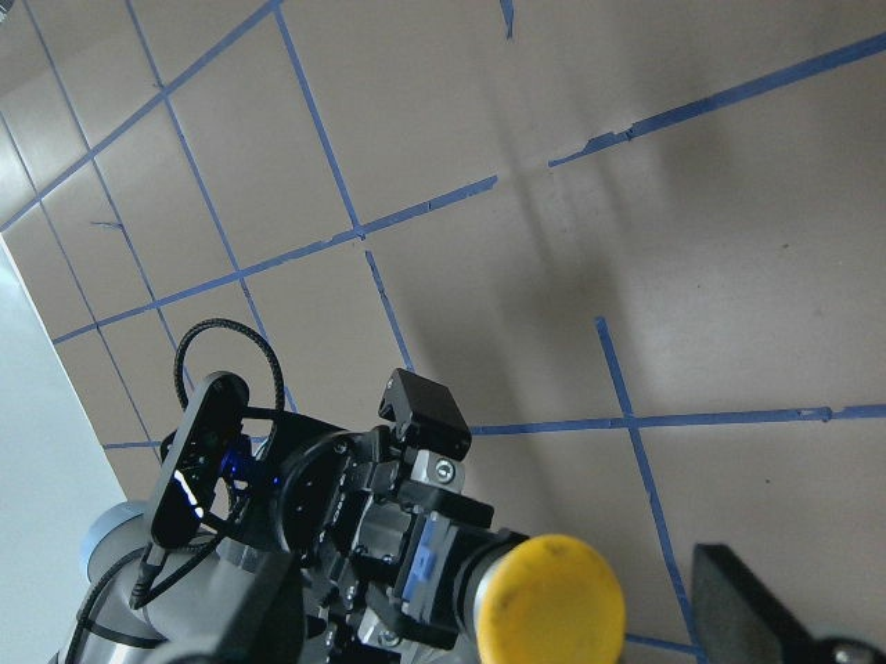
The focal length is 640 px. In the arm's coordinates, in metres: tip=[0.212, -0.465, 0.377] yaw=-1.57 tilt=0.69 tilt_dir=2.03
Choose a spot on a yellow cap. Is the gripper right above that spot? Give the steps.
Yellow cap: at (551, 609)
Where the gripper would land: (508, 553)
Error right in the image ≈ 0.014 m
Error up in the image ≈ -0.010 m
Image right, in the arm's axes = (cos(yaw), sin(yaw)) = (cos(-1.57), sin(-1.57)) = (0.001, -1.000)
Image up, in the arm's axes = (-sin(yaw), cos(yaw)) = (1.000, 0.001)
Move = error right × image right + error up × image up = 0.014 × (0.001, -1.000) + (-0.010) × (1.000, 0.001) = (-0.010, -0.014) m
Goal = tip + move = (0.212, -0.465) + (-0.010, -0.014) = (0.202, -0.479) m
Length of the move = √((-0.010)² + (-0.014)²) = 0.017 m
Lined up (within 0.02 m)? 0.017 < 0.02, so yes
